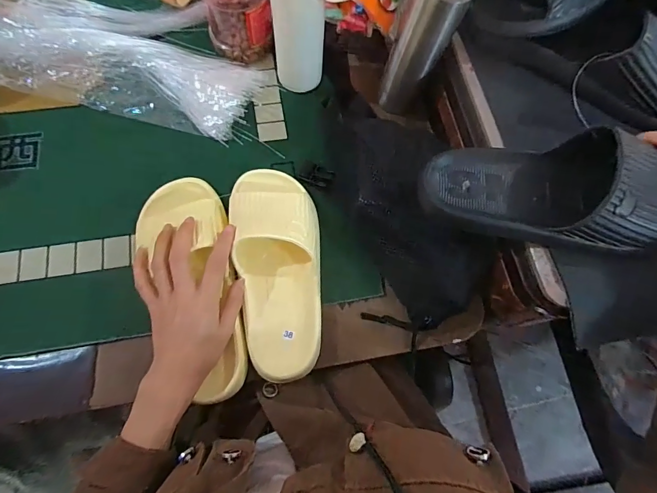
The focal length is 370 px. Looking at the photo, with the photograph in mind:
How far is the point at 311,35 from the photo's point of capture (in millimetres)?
463

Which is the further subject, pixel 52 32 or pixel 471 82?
pixel 52 32

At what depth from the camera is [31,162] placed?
0.49 meters

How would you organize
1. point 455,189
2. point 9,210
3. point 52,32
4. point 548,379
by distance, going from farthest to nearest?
point 548,379, point 52,32, point 9,210, point 455,189

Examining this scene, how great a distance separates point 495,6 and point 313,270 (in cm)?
36.6

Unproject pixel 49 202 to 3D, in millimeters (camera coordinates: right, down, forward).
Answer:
(-374, -59, 499)

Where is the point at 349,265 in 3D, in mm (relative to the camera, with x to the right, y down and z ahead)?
(26, 24, 454)

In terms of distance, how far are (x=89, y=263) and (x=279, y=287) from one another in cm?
23.5

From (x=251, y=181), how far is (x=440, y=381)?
1.608 feet

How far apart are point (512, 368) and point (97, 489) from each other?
1115 mm

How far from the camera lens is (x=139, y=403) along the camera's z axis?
35.5 cm

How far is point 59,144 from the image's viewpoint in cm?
50.3

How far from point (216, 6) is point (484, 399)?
1.12 m

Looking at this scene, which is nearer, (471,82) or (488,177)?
(488,177)

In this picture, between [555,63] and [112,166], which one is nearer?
[555,63]

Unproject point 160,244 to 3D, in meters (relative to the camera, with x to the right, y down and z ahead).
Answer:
(-0.174, -0.002, 0.386)

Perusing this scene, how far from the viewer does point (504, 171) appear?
379mm

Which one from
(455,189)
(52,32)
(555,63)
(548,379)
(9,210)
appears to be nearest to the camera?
(455,189)

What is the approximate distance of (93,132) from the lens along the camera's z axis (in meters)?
0.52

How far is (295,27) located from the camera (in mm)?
444

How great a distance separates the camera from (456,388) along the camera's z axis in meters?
1.10

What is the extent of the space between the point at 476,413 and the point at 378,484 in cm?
95.1

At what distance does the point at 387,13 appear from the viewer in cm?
45.6
